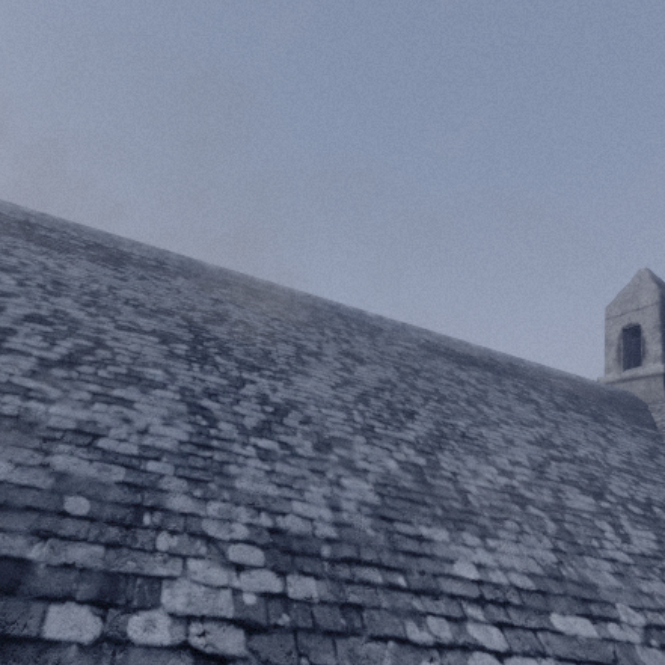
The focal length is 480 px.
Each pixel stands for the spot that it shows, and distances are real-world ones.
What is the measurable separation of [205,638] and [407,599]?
195 cm

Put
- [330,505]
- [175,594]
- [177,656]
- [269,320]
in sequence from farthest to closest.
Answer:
[269,320] > [330,505] > [175,594] > [177,656]

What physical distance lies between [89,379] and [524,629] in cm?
517

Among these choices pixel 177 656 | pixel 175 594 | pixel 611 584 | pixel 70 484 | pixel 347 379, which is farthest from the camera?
pixel 347 379

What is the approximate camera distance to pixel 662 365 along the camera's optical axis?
46.3 ft

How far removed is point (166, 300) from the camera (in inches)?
324

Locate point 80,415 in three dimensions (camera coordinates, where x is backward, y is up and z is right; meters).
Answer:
(-4.63, -0.86, -2.59)

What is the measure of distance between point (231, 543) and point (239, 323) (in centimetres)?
497

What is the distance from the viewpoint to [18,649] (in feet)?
8.67

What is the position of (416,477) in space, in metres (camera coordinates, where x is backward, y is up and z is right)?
(-6.18, -1.87, 1.05)

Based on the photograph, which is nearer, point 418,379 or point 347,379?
point 347,379

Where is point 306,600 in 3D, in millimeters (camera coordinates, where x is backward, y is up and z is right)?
(-3852, -2235, -221)

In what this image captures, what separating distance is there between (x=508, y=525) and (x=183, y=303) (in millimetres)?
6079

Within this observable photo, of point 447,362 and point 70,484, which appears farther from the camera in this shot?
point 447,362

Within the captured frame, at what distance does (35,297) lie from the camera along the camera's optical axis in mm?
6530

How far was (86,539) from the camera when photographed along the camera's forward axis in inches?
137

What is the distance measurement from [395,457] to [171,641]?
12.6 ft

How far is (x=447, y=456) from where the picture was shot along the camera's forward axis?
22.9 feet

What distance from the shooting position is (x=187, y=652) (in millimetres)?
3075

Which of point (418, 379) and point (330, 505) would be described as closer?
point (330, 505)

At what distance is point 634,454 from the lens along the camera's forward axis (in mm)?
10081

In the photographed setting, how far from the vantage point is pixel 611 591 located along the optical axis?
5730 millimetres

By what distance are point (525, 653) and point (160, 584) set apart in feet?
10.9
